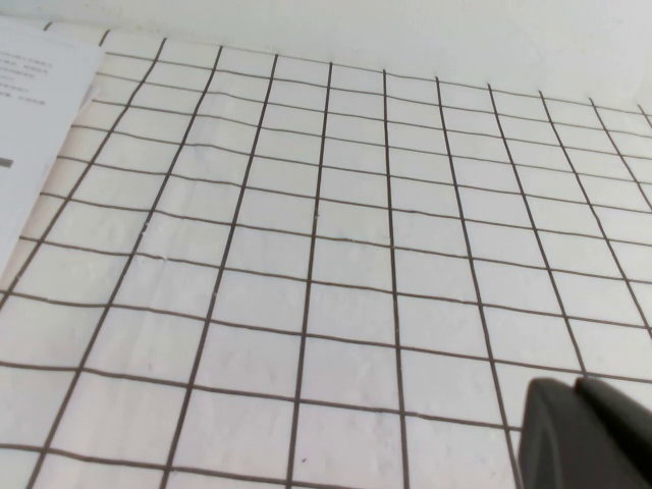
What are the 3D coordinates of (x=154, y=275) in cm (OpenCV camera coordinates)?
(-8.9, 0.8, 32.8)

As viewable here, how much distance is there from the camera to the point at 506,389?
305mm

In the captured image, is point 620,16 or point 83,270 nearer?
point 83,270

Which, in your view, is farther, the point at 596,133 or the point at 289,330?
the point at 596,133

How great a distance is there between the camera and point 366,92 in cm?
53.1

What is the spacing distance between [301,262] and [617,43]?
0.388 m

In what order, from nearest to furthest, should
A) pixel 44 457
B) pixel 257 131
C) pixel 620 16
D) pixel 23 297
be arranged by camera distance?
1. pixel 44 457
2. pixel 23 297
3. pixel 257 131
4. pixel 620 16

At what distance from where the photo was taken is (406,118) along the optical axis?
0.506m

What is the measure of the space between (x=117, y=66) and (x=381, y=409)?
36.3 cm

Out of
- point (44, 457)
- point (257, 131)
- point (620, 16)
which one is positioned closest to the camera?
point (44, 457)

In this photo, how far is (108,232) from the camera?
34.9 centimetres

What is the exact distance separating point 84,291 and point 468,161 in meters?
0.295

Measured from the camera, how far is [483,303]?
13.81 inches

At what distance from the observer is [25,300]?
0.994 feet

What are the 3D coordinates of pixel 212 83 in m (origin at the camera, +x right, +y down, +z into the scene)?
(-0.088, -0.146, 0.502)

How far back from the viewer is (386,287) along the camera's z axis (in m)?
0.348

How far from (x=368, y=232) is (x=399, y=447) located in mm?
151

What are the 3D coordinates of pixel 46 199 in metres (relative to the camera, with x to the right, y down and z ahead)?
(-0.160, -0.036, 0.360)

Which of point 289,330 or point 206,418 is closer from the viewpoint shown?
point 206,418

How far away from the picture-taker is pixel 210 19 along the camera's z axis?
54.0cm

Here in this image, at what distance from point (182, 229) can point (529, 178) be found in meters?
0.263

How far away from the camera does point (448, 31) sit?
0.543 m

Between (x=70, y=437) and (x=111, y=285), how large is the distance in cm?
8.9
